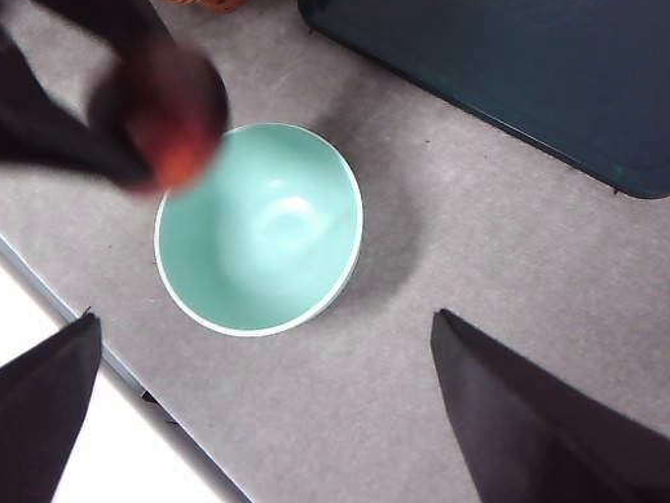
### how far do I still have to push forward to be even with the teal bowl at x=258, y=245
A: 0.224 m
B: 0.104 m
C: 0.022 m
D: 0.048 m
A: 0.224 m

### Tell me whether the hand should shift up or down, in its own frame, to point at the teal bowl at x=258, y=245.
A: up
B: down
B: down

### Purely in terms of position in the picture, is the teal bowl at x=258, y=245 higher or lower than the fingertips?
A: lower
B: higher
B: higher

